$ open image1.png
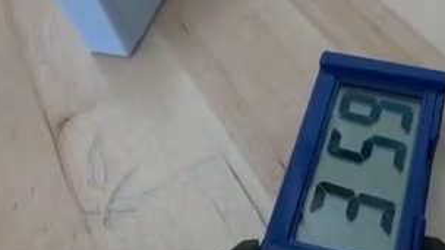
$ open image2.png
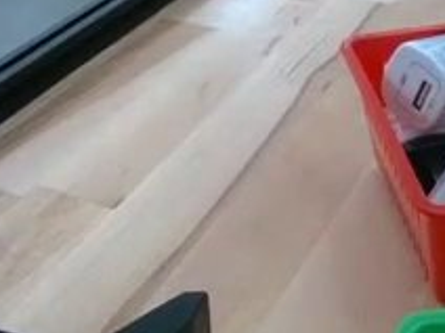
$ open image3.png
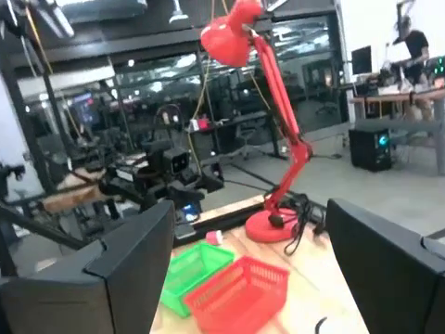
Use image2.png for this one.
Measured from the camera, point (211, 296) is 25.0 cm away.
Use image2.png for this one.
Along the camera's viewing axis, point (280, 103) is 34.9 cm out.
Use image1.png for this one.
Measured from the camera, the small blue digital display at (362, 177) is 10.6 cm away.
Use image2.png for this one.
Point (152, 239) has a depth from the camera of 27.7 cm.
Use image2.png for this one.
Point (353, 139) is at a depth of 31.7 cm.
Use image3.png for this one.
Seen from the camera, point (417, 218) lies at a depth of 225.5 cm.
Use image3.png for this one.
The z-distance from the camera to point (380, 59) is 367.5 cm.
